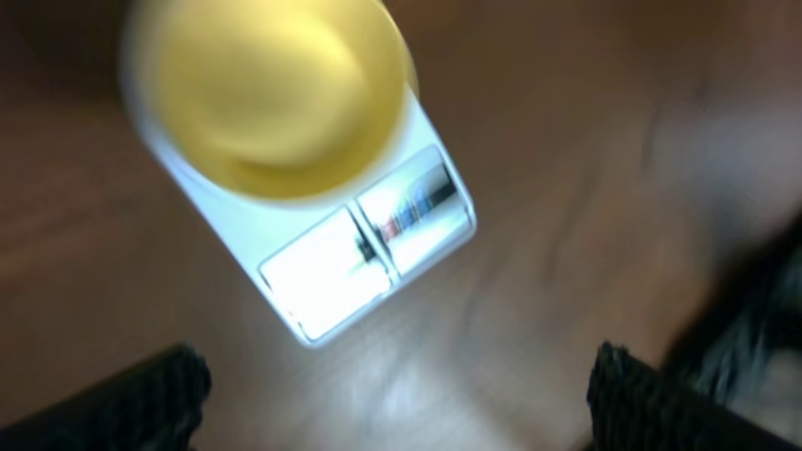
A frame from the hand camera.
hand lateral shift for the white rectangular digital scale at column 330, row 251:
4.7 centimeters to the left
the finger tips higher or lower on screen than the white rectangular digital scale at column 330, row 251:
lower
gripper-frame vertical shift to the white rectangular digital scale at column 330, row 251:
5.8 centimeters down
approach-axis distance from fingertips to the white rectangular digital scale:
15.8 centimeters
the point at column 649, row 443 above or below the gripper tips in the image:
below
